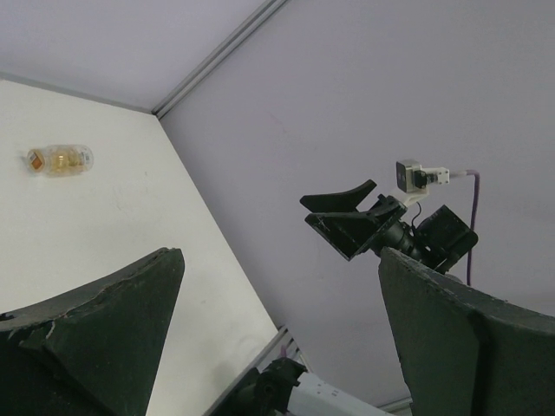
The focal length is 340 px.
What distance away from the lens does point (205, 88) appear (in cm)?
96.5

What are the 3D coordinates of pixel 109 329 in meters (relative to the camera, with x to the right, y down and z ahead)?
(-0.044, 0.031, 0.088)

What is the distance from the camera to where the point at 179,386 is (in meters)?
0.573

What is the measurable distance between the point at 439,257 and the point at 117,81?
80.7cm

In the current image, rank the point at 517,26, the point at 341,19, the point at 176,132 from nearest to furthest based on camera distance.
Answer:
1. the point at 517,26
2. the point at 341,19
3. the point at 176,132

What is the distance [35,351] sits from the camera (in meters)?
0.062

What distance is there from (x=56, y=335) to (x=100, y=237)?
60.1 cm

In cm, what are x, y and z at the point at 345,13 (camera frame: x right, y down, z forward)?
(16.3, -47.8, 81.3)

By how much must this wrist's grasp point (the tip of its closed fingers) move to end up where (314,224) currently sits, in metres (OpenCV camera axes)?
(0.048, 0.000, 0.296)

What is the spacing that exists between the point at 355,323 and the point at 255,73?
710mm

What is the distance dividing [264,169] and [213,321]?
41.5 cm

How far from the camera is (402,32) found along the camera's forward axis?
773mm

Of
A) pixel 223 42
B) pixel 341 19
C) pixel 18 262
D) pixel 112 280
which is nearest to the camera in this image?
pixel 112 280

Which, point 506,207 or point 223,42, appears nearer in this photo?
point 506,207

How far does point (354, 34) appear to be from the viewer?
811 mm

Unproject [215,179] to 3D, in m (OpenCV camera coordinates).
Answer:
(-0.180, -0.091, 0.980)

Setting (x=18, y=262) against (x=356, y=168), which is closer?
(x=18, y=262)

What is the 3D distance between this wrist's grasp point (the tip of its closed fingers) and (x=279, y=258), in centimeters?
79.3

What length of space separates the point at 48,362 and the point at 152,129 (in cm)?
94.9

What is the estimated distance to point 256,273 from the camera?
962 mm

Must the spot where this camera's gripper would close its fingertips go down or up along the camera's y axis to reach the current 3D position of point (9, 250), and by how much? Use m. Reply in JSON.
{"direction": "down", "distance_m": 0.036}

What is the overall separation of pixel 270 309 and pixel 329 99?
586 mm

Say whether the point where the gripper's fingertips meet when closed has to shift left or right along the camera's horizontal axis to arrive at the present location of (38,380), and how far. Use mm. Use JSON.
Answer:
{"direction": "left", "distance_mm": 46}

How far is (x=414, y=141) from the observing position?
785 mm

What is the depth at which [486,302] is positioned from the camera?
0.084 m

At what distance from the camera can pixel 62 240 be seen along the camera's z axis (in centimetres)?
54.2
